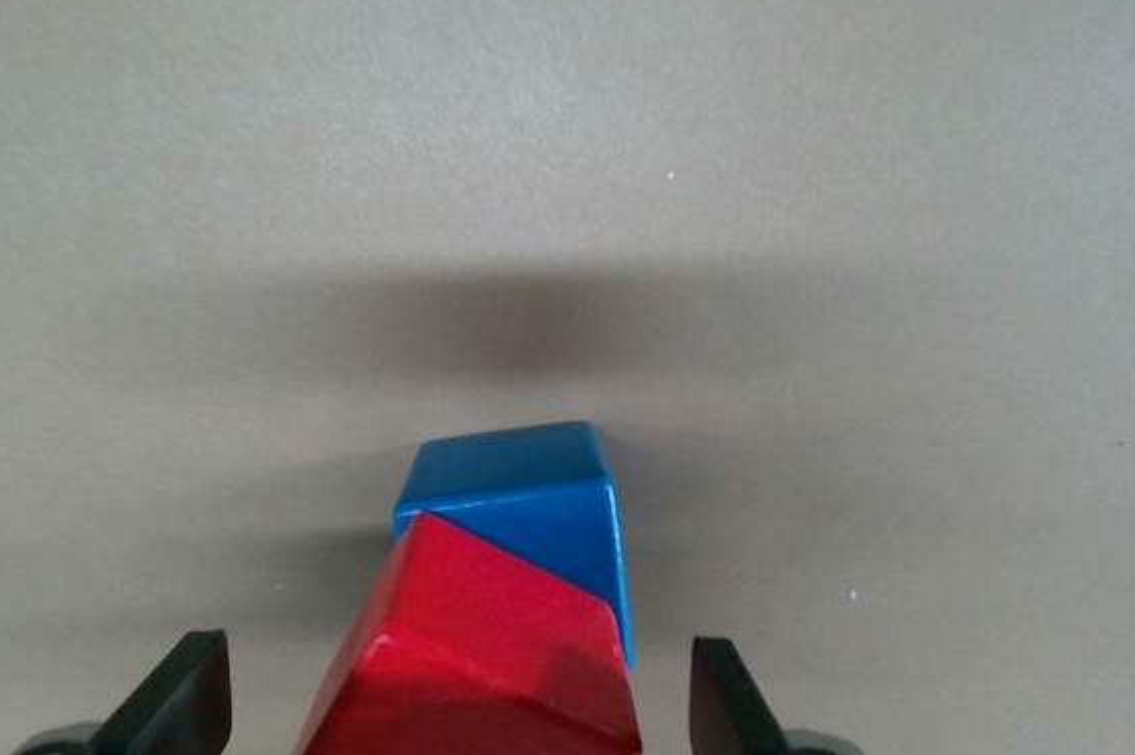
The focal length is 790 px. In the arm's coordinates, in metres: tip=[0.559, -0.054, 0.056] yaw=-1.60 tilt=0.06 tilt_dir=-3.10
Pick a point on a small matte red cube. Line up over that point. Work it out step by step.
Small matte red cube: pixel (457, 711)
Where the gripper would land: (467, 654)
Gap right in the image ≈ 0.000 m
Gap up in the image ≈ 0.009 m (measured parallel to the ground, though from here the point appears below the landing spot)
Image right, in the arm's axes = (cos(yaw), sin(yaw)) = (cos(-1.60), sin(-1.60)) = (-0.029, -1.000)
Image up, in the arm's axes = (-sin(yaw), cos(yaw)) = (1.000, -0.029)
Move = gap right × image right + gap up × image up = 0.000 × (-0.029, -1.000) + 0.009 × (1.000, -0.029) = (0.009, 0.000) m
Target = tip + move = (0.559, -0.054) + (0.009, 0.000) = (0.568, -0.054) m
Distance to move = √(0.009² + 0.000²) = 0.009 m
Lined up before the move (within 0.02 m)? 0.009 < 0.02, so yes
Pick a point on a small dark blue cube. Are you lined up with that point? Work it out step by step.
Small dark blue cube: pixel (537, 496)
Where the gripper would land: (467, 654)
Gap right in the image ≈ 0.015 m
Gap up in the image ≈ 0.030 m
Image right, in the arm's axes = (cos(yaw), sin(yaw)) = (cos(-1.60), sin(-1.60)) = (-0.029, -1.000)
Image up, in the arm's axes = (-sin(yaw), cos(yaw)) = (1.000, -0.029)
Move = gap right × image right + gap up × image up = 0.015 × (-0.029, -1.000) + 0.030 × (1.000, -0.029) = (0.030, -0.016) m
Target = tip + move = (0.559, -0.054) + (0.030, -0.016) = (0.589, -0.070) m
Distance to move = √(0.030² + (-0.016)²) = 0.034 m
Lined up (within 0.02 m)? 0.034 ≥ 0.02, so no
